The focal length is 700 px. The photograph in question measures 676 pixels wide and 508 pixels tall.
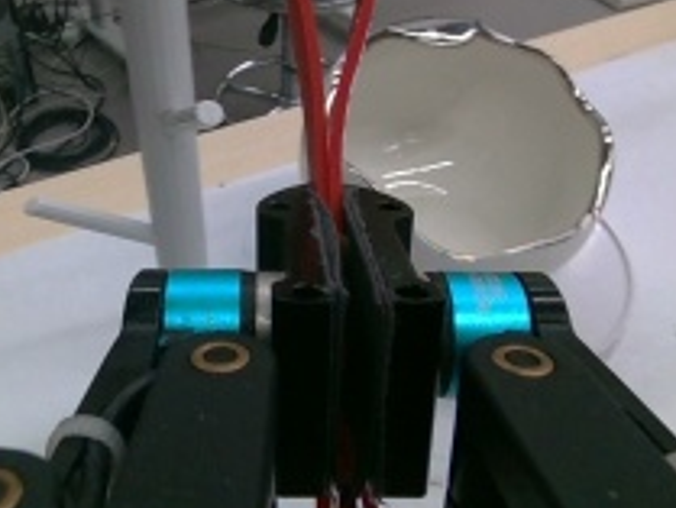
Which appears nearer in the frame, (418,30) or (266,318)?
(266,318)

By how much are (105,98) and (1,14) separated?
0.321 metres

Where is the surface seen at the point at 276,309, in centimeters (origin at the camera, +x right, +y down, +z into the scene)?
(-0.7, 0.6, 8.1)

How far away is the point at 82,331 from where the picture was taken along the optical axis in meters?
0.327

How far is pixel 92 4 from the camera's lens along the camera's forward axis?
5.956 feet

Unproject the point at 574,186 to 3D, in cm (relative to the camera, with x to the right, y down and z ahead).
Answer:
(10.3, -3.1, 32.1)

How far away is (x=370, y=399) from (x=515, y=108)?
0.292 meters

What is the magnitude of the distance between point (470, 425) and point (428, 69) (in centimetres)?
28.7

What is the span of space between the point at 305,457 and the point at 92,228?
0.182 metres

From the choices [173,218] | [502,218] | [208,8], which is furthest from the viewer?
[208,8]

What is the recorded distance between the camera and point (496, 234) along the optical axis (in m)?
0.346

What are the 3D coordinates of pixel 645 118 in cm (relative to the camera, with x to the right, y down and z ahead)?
(20.6, -9.3, 49.5)

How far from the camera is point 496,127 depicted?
36.0 cm

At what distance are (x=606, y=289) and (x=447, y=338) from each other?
0.972 feet

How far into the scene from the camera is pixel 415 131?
1.201 ft

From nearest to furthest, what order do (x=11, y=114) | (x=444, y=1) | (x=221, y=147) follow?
(x=221, y=147) → (x=11, y=114) → (x=444, y=1)

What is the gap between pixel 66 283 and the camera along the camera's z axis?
13.69 inches

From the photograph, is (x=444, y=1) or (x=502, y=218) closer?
(x=502, y=218)

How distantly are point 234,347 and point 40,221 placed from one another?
1.218ft

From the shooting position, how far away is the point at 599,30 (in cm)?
61.8

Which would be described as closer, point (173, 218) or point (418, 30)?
point (173, 218)

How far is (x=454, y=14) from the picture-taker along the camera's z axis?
214.2 cm

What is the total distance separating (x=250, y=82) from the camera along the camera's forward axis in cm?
176.9
